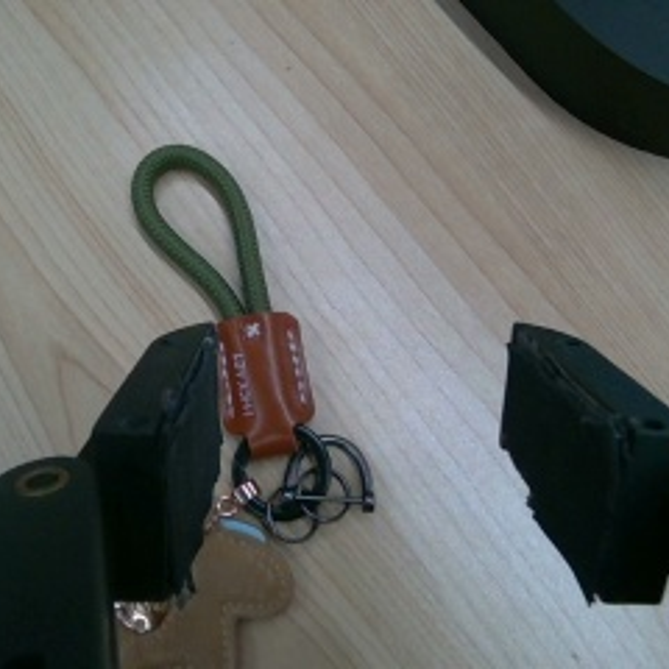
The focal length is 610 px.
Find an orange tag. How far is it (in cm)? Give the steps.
Position in the image: (268, 405)
Endpoints: (255, 316), (274, 452)
Size in the image = √((274 - 255)² + (452 - 316)²) = 137 px
Actual size ≈ 3.8 cm
Depth = focal length · actual size / size in the image = 610 · 3.8 / 137 = 16.9 cm
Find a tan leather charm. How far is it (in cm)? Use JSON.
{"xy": [241, 567], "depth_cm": 16.2}
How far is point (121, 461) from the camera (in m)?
0.071
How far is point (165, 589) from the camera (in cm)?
7.6
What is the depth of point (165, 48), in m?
0.210
